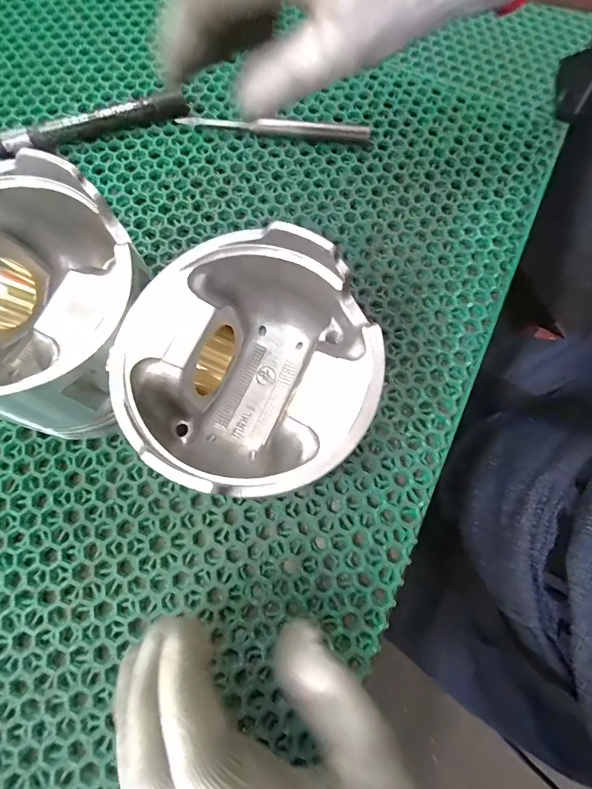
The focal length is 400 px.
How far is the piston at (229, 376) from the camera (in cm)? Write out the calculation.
Edges: (107, 360), (385, 359)
True size ~ 14.1 cm
Size in the image = sqrt((385 - 107)**2 + (360 - 359)**2) = 278 px
Distance from the camera = focal length * true size / size in the image = 400 * 14.1 / 278 = 20.3 cm
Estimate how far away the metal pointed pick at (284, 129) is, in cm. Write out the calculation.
Edges: (174, 120), (371, 136)
True size ~ 14.9 cm
Size in the image = sqrt((371 - 174)**2 + (136 - 120)**2) = 198 px
Distance from the camera = focal length * true size / size in the image = 400 * 14.9 / 198 = 30.1 cm
